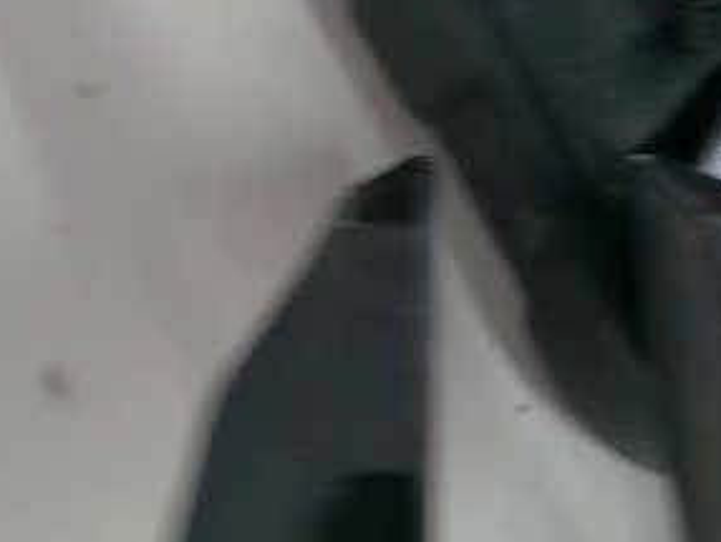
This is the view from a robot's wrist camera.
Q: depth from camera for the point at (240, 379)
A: 70 millimeters.
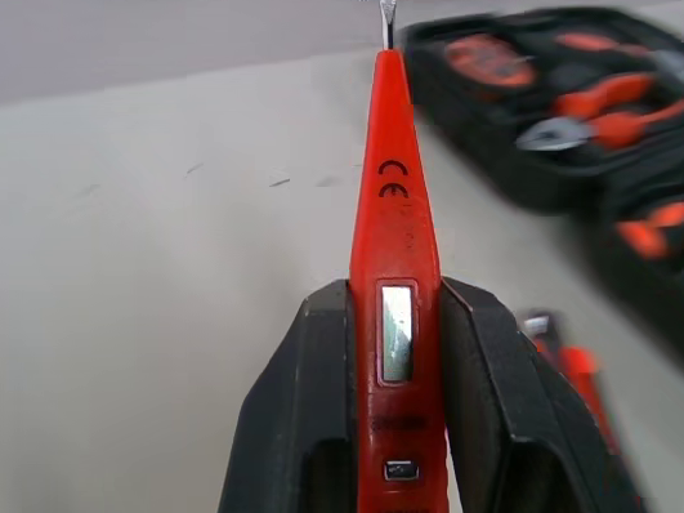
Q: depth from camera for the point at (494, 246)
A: 216 millimeters.
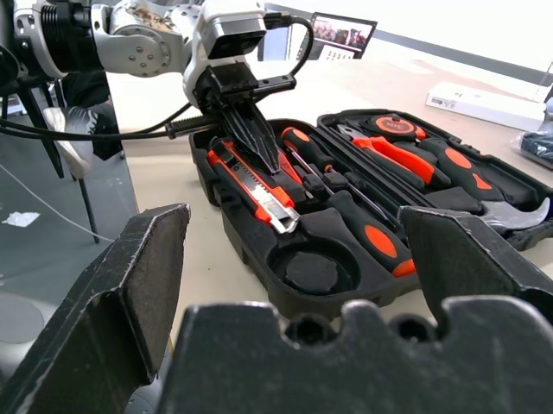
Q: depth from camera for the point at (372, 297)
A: 197 millimeters.
